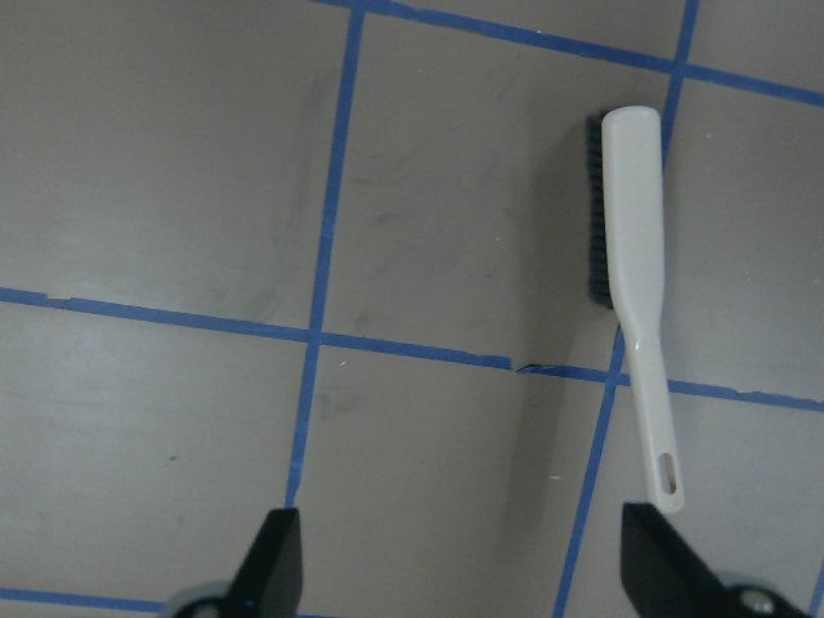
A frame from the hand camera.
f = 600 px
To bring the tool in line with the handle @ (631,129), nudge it right.
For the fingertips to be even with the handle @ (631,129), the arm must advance 24.9 cm.
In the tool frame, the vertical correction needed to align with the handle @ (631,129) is 15.5 cm up.
